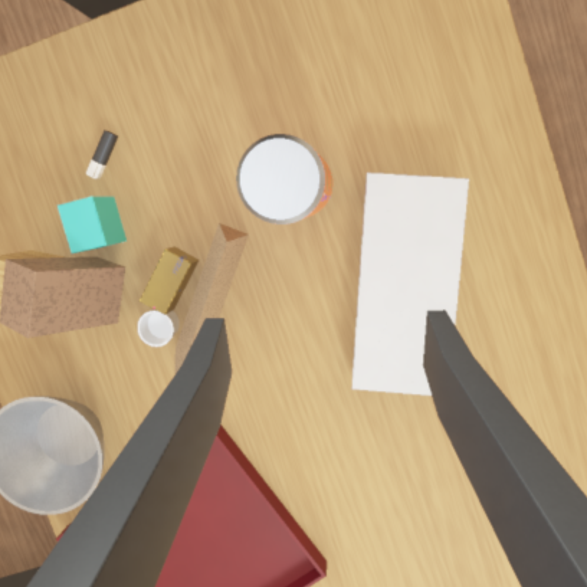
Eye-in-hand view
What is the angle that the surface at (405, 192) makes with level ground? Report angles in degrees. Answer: 0
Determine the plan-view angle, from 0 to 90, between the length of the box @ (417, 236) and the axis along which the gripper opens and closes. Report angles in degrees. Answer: 85
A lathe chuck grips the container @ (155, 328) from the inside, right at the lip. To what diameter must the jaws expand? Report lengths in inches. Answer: 1.3
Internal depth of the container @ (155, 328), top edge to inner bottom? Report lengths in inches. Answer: 0.7
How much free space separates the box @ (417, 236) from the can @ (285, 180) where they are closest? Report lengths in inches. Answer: 1.2
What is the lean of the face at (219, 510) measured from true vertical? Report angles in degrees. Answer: 90
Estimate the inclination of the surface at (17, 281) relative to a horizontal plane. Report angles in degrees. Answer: 27
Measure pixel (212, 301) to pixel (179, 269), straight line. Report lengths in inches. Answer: 2.3
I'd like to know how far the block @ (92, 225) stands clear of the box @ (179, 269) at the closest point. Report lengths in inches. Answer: 1.8
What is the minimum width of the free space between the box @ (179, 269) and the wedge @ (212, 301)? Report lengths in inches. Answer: 0.2
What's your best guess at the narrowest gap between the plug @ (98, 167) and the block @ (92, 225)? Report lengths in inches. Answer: 0.8
